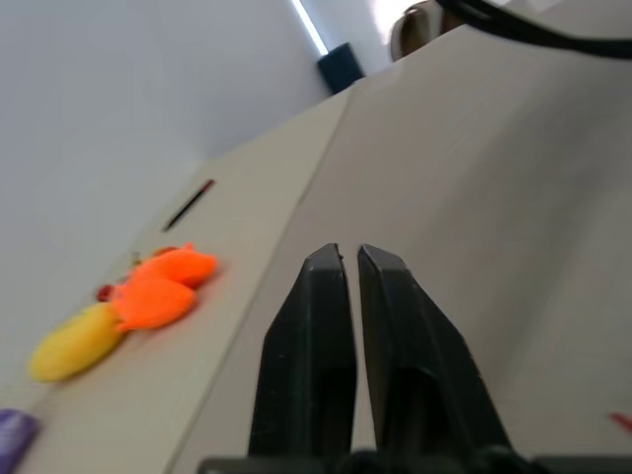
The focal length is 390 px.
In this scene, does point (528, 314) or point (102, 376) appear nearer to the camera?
point (528, 314)

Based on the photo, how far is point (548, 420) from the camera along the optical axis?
127 millimetres

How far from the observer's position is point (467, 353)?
66 mm

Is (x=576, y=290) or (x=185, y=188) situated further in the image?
(x=185, y=188)

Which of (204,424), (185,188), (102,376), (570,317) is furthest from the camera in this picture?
(185,188)

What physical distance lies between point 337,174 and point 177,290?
19.6cm

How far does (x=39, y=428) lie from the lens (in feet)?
1.110

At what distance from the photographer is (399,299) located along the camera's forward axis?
0.071 m

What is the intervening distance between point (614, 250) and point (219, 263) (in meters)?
0.324

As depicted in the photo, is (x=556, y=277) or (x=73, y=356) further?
(x=73, y=356)

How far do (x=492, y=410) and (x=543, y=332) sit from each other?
0.108 meters

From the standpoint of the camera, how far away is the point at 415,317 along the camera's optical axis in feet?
0.225

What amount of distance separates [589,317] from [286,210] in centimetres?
29.9

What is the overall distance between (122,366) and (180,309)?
0.071m

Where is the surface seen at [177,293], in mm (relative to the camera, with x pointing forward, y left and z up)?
(341, 121, -49)

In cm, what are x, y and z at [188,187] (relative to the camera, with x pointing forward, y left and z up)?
(77.9, 25.4, 10.2)

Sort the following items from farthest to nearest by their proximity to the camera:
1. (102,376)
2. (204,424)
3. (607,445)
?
(102,376) → (204,424) → (607,445)

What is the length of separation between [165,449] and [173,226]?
44.7 cm

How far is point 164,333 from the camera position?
343 mm

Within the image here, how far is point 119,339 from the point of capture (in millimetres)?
379

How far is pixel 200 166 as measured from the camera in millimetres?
849

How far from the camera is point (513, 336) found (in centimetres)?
15.7

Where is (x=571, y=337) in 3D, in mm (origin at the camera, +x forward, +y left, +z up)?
(143, -95, -37)
